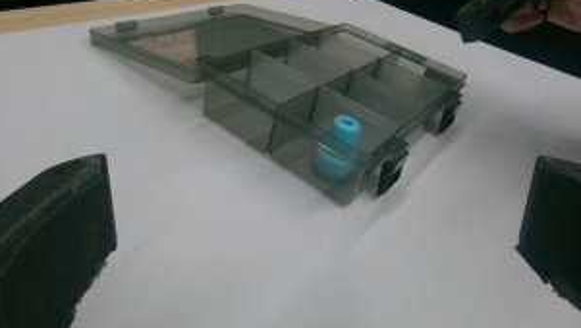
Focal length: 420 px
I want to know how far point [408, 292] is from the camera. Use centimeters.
Somewhere near 22.1 cm.
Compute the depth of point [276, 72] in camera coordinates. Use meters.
Around 0.308 m.
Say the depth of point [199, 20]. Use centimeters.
Point [199, 20] sits about 43.4 cm away.
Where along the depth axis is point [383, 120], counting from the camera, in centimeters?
About 27.3 cm from the camera.
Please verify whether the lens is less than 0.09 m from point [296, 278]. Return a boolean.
False
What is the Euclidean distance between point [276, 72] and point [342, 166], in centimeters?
Around 9.9 cm, point to point.
